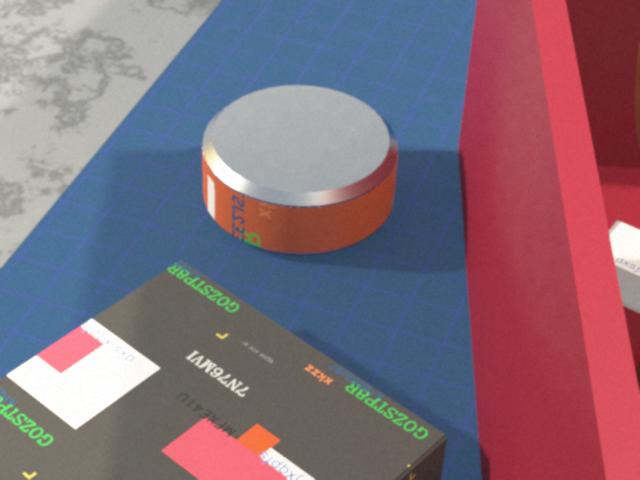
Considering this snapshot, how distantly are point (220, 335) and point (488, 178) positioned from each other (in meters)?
0.119

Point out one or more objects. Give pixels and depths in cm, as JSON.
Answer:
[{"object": "can", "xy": [299, 170], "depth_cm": 61.1}]

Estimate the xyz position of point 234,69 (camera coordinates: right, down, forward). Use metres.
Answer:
(-0.043, -0.085, 0.727)

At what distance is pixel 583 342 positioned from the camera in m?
0.349

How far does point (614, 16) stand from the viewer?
0.621 meters

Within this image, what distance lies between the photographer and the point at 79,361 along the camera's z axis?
0.529m

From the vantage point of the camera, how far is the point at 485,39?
0.590m

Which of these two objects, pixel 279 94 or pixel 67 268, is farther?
pixel 279 94

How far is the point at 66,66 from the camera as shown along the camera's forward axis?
188.8cm

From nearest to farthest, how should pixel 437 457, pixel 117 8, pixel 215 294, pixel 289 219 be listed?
pixel 437 457 → pixel 215 294 → pixel 289 219 → pixel 117 8

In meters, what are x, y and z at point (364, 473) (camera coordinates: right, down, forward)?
(0.015, 0.079, 0.495)

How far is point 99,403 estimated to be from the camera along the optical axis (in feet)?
1.687

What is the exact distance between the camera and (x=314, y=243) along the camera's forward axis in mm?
614

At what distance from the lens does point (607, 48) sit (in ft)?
2.072

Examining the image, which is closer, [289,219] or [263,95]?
[289,219]

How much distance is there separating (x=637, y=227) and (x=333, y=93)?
0.484 ft

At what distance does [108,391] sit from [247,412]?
0.051m

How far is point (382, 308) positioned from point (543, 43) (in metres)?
0.184
